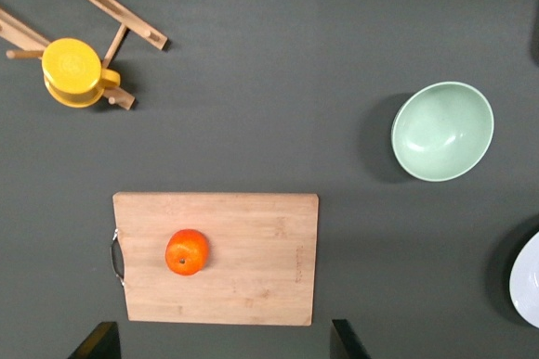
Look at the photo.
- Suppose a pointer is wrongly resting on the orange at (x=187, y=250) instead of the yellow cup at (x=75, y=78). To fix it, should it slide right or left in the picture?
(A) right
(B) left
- (B)
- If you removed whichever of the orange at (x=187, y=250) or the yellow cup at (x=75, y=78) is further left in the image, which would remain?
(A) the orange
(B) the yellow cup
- (A)
